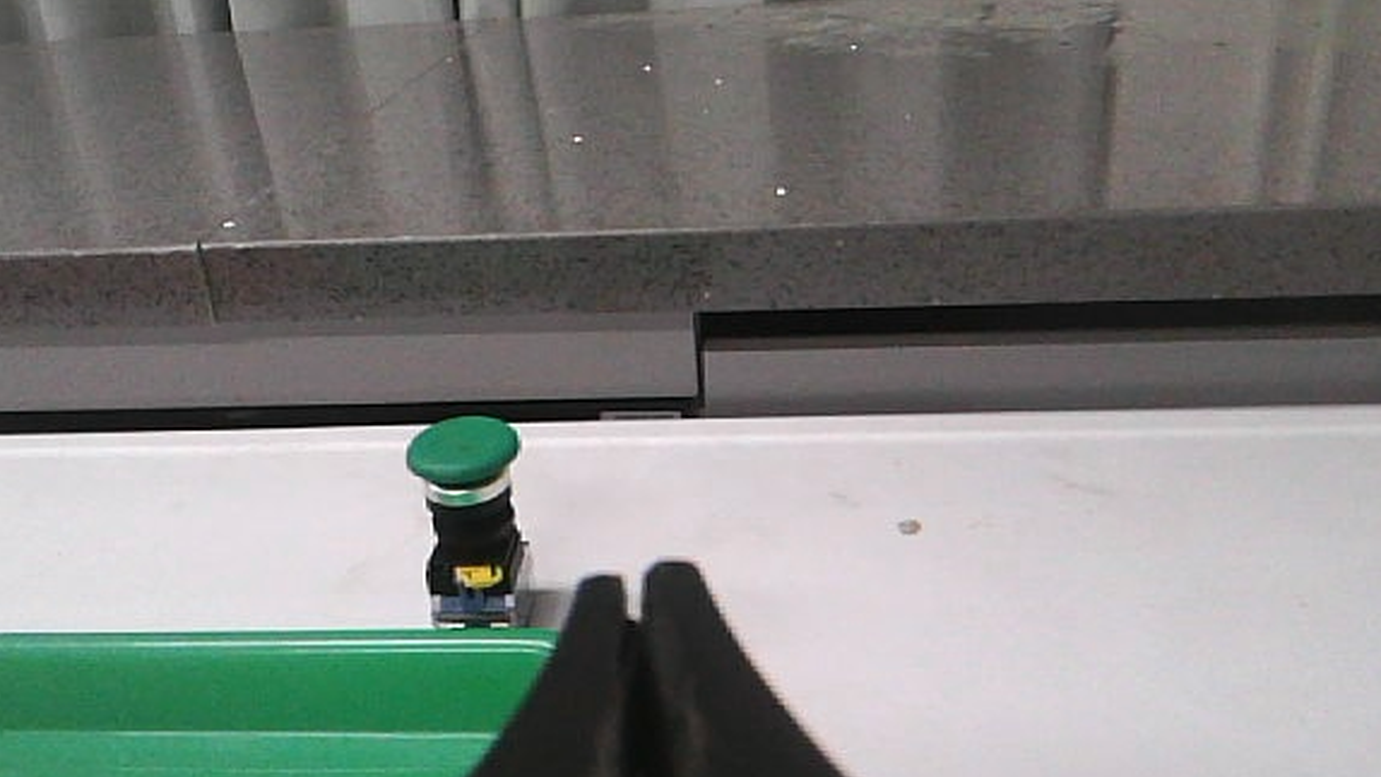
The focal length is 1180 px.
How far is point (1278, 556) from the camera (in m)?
0.440
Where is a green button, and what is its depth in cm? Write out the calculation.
Position in the image: (460, 453)
Edges: (407, 452), (518, 452)
Apparent span = 518 − 407 = 111 px
Physical span ≈ 3.7 cm
Depth = focal length × physical span ÷ apparent span = 1180 × 3.7 ÷ 111 = 39.3 cm
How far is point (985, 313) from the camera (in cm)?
53.8
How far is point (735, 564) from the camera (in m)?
0.457
